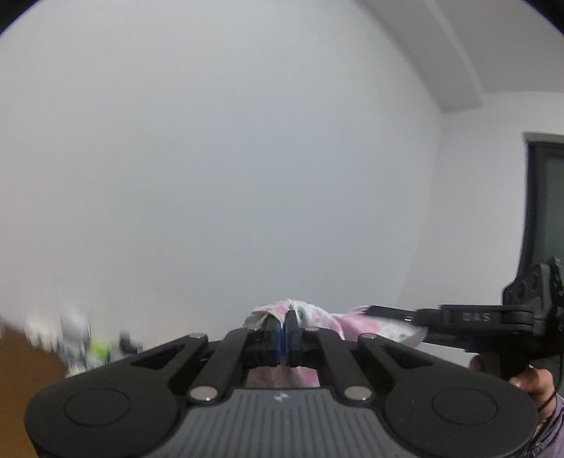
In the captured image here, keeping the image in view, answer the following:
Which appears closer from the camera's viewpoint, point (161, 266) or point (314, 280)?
point (161, 266)

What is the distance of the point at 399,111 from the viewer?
1.027m

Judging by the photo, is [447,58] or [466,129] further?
[466,129]

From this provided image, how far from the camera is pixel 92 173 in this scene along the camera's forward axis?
0.495 m

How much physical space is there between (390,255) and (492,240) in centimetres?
56.9

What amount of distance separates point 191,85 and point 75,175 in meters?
0.394

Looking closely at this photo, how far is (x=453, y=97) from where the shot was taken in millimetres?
1123

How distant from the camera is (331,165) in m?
0.846

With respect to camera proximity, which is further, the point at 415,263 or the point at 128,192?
the point at 415,263

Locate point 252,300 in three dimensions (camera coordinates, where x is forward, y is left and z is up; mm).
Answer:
(764, 98, -141)

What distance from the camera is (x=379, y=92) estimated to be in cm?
94.2

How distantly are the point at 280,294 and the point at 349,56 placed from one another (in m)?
0.995

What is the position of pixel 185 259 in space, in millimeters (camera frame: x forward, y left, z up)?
(652, 264, -16)

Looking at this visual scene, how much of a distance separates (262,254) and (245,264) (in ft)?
0.195

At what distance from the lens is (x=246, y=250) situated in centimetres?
73.5

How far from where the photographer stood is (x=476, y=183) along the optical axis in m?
1.078

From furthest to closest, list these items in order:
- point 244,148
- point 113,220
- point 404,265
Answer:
point 404,265, point 244,148, point 113,220

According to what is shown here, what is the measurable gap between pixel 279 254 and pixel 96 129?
2.115ft

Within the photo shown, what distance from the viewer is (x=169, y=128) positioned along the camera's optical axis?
0.577m

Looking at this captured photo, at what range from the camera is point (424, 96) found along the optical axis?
1.150 metres

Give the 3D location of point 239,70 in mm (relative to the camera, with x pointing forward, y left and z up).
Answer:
(637, 138, 553)

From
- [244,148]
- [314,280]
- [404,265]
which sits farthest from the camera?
[404,265]

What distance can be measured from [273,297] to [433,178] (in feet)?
3.694
